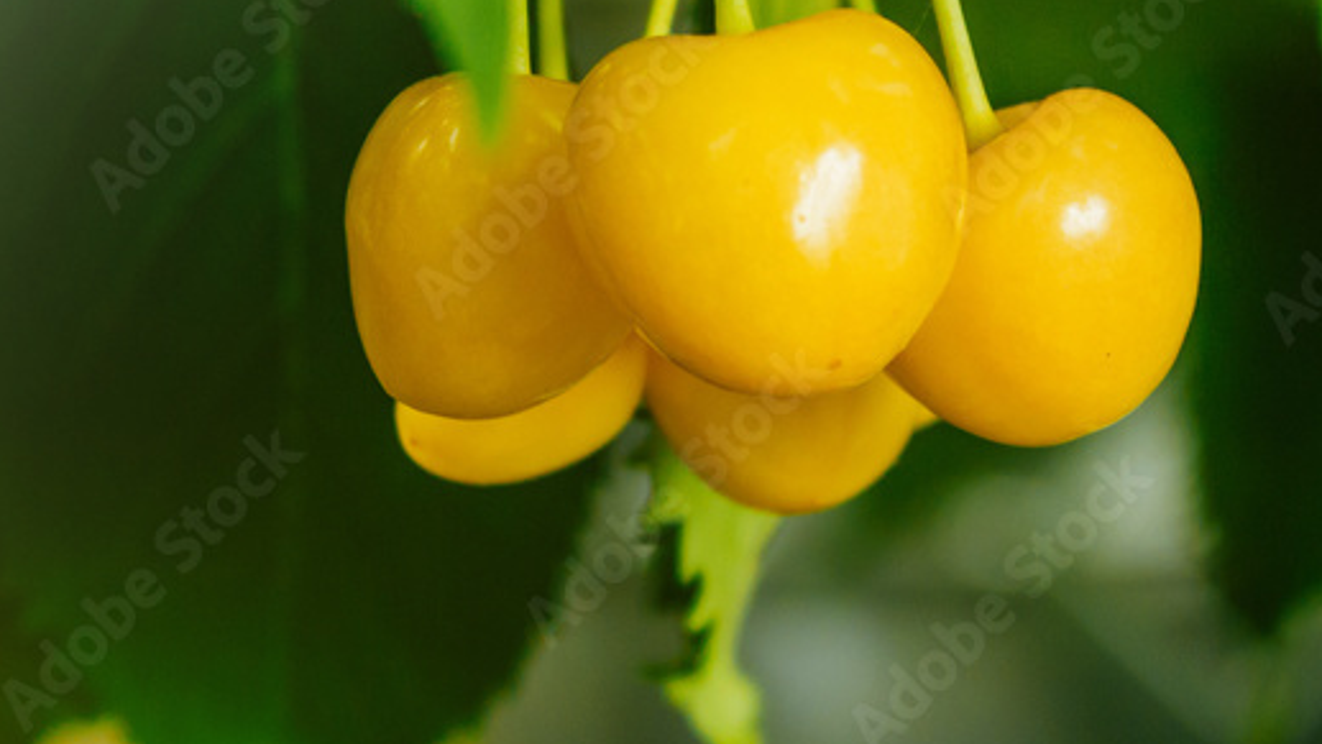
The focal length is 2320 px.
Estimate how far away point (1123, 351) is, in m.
0.127
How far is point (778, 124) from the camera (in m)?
0.115
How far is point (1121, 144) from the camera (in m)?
0.127
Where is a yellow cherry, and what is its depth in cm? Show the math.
Position in the image: (770, 195)
Endpoints: (571, 159), (960, 221)
Size in pixels = √((960 - 571)² + (221 - 159)²) = 394 px
Actual size ≈ 2.0 cm
Depth = focal length · actual size / size in pixels = 2320 · 2.0 / 394 = 11.8 cm
